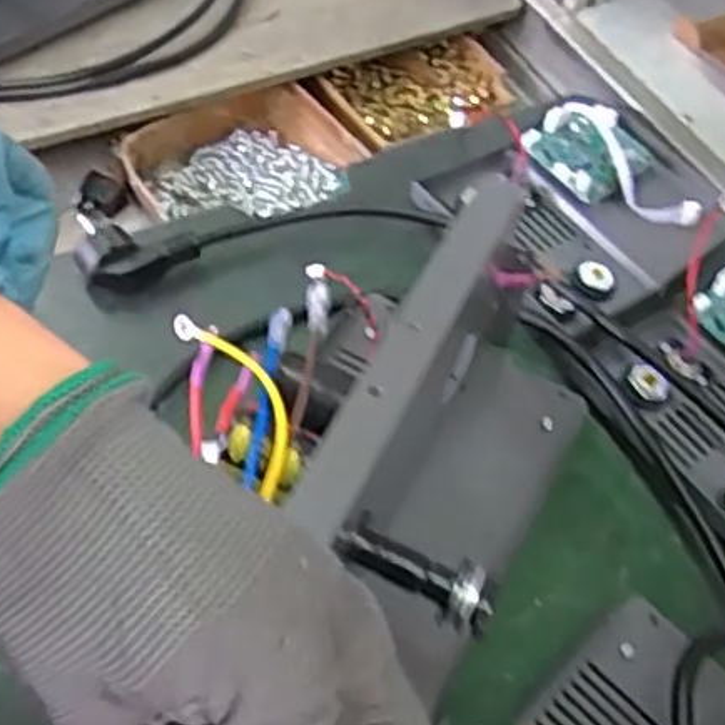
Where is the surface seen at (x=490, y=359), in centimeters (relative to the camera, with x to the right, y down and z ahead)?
(7.7, -0.2, 56.9)

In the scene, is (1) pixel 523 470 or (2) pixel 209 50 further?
(2) pixel 209 50

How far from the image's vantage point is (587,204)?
0.641 m

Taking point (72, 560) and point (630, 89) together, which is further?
point (630, 89)

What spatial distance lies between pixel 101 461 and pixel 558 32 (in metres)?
0.725

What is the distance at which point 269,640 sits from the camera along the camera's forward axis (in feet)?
0.644

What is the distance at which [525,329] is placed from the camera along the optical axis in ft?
1.948

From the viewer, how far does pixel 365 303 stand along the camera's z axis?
1.913ft

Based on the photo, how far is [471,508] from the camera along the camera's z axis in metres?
0.529

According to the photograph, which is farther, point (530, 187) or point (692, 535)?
point (530, 187)

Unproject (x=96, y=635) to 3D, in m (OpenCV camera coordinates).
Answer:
(-0.056, 0.057, 0.199)

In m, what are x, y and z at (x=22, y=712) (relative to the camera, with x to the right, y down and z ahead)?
(-0.163, 0.168, 0.454)

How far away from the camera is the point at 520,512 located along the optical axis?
52.9 cm

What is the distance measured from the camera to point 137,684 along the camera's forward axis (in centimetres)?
19.7

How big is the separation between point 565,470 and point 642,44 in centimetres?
44.5

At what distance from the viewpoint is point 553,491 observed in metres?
0.537

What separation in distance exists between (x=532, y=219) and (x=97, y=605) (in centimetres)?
51.1

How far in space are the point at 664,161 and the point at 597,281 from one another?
0.116 metres

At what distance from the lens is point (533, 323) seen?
58.1cm

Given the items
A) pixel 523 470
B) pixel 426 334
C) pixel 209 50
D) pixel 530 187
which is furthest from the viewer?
pixel 209 50

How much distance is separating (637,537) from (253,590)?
0.374 meters

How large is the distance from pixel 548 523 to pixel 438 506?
0.207 ft

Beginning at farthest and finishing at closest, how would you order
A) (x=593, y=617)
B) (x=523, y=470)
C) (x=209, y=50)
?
(x=209, y=50)
(x=523, y=470)
(x=593, y=617)
